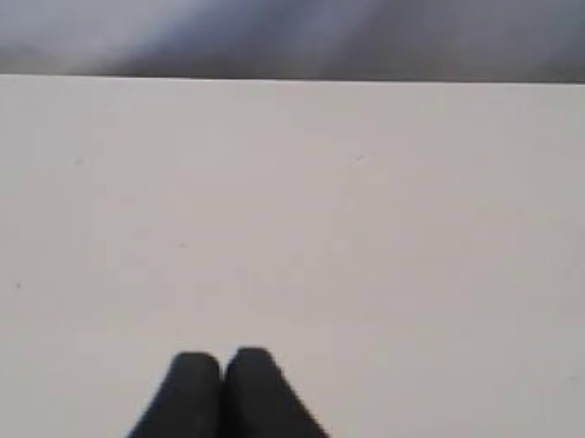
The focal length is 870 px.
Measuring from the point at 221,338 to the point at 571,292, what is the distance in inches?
7.32

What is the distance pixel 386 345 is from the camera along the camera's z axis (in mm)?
424

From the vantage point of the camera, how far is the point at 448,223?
52.0cm

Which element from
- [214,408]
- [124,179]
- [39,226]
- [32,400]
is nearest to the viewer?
[214,408]

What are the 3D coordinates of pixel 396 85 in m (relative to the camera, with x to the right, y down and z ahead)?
(0.081, -0.105, 0.692)

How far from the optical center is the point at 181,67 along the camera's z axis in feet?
2.79

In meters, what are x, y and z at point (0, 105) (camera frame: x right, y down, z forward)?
(-0.216, -0.085, 0.629)

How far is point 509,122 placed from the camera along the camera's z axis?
64.1cm

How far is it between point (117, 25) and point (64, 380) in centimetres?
51.2

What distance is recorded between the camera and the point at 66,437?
360 millimetres

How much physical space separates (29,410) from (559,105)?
465 mm

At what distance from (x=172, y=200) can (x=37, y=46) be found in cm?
38.6

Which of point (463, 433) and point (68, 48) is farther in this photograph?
point (68, 48)

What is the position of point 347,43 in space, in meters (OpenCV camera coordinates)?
(0.054, -0.175, 0.873)

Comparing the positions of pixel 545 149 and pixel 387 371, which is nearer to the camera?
pixel 387 371

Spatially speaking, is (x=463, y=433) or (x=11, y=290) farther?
(x=11, y=290)

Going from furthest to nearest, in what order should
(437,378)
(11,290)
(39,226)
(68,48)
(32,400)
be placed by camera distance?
(68,48), (39,226), (11,290), (437,378), (32,400)

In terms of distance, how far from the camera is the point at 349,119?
2.085ft

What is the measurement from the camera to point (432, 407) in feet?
1.28

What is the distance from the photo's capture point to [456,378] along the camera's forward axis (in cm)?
40.6

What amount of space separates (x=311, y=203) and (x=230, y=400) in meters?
0.43

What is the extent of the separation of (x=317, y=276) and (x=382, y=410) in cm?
10.1

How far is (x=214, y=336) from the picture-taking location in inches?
16.57
